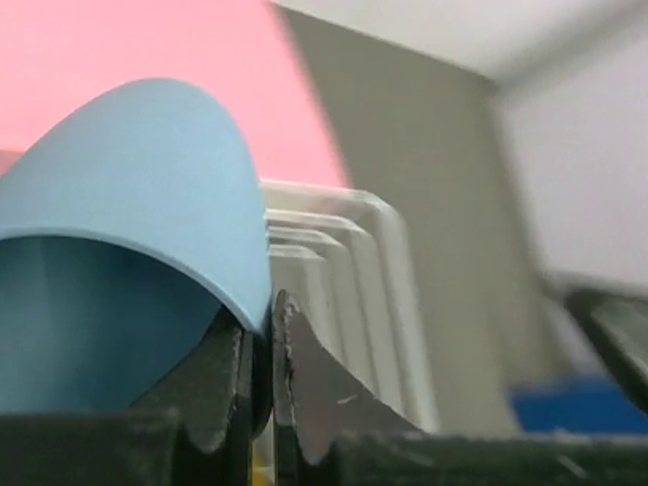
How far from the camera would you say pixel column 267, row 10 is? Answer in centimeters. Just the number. 67.0
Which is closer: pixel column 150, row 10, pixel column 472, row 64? pixel column 150, row 10
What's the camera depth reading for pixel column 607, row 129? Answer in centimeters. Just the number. 87.0
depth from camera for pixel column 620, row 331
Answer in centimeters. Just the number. 27.9
